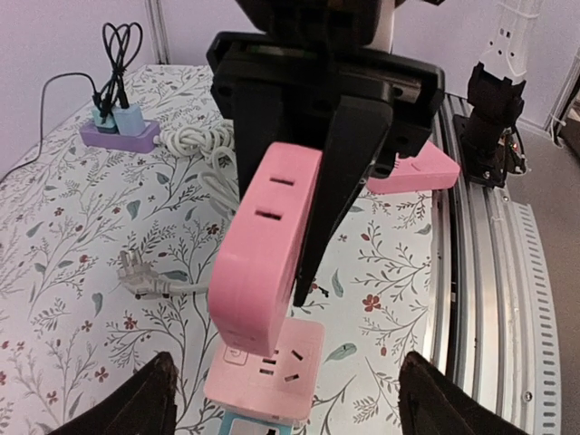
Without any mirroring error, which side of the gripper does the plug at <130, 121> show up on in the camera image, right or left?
left
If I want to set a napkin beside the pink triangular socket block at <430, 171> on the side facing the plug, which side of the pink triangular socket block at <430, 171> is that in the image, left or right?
left
